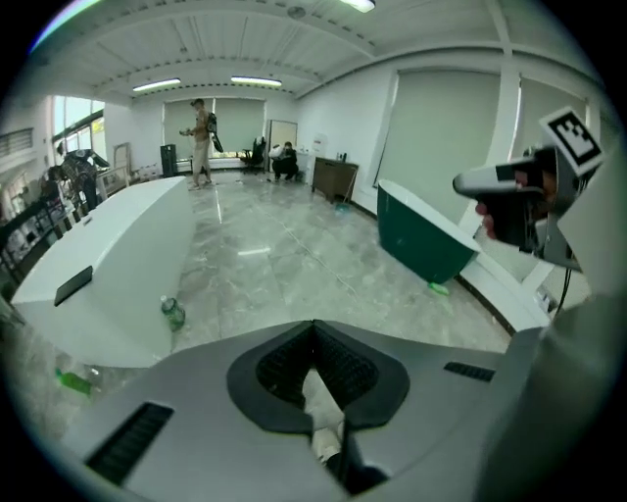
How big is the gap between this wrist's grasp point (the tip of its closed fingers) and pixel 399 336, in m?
0.996

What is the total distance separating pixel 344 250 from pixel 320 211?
995 millimetres

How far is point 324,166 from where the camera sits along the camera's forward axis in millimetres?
2543

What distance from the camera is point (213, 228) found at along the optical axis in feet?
4.679

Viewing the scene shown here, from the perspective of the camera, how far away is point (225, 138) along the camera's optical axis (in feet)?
12.614

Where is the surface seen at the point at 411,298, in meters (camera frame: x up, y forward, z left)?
(-0.415, 1.041, -0.809)

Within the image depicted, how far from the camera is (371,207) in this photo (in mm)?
2395

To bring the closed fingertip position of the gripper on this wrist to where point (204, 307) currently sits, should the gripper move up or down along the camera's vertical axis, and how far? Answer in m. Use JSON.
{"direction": "down", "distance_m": 0.312}

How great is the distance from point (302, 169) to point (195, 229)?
3.355 meters

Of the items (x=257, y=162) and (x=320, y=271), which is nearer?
(x=320, y=271)

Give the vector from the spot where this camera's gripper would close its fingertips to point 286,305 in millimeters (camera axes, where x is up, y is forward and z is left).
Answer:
(-305, 768, 171)

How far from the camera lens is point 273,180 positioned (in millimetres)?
3535

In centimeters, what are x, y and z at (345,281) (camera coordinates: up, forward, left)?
(-26.2, 110.8, -25.1)

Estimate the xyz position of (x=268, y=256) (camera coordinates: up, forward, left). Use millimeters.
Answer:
(-72, 1221, 370)

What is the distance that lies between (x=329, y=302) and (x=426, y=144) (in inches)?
92.78

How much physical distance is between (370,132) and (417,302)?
8.521 ft

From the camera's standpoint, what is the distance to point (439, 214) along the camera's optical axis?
138.6 centimetres

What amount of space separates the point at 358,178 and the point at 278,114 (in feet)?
12.899

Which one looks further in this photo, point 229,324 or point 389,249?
point 389,249

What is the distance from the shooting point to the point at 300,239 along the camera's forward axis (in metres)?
1.498

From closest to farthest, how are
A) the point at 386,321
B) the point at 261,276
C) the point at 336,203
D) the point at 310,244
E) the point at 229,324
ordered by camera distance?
the point at 229,324, the point at 386,321, the point at 261,276, the point at 310,244, the point at 336,203

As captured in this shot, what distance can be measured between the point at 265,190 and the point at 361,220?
1909 millimetres

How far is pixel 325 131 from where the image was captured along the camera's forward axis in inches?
118.12

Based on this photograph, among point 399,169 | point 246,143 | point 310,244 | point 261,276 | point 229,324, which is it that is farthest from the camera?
point 246,143

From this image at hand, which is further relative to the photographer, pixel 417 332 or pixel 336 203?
pixel 336 203

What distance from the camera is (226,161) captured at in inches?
165.65

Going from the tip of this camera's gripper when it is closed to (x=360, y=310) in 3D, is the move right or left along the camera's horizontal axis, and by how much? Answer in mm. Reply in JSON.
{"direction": "right", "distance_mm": 305}
